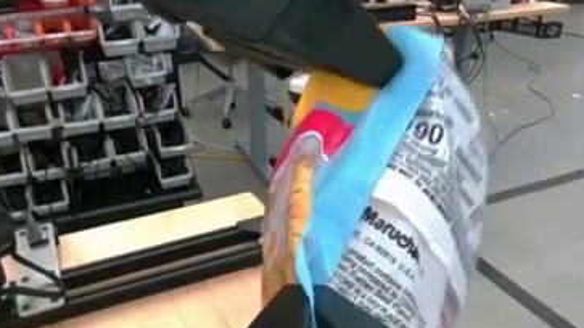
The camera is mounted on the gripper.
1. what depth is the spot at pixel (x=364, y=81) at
147 mm
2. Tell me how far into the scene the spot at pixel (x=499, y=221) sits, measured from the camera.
2389 mm
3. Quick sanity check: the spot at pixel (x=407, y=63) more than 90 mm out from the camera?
yes
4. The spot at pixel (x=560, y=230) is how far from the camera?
2309 mm
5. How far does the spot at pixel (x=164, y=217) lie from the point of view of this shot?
751 mm
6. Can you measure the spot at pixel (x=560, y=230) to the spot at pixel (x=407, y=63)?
2459 mm
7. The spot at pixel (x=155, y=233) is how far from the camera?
713 mm
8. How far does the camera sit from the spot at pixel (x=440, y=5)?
2616 mm
